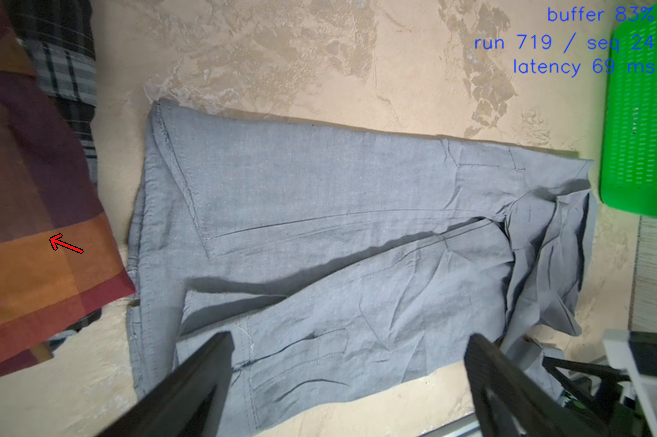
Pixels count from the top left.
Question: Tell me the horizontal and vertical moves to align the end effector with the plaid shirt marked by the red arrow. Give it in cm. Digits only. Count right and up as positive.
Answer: -15.2, +1.3

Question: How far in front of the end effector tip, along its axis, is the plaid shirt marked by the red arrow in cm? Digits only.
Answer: 5.0

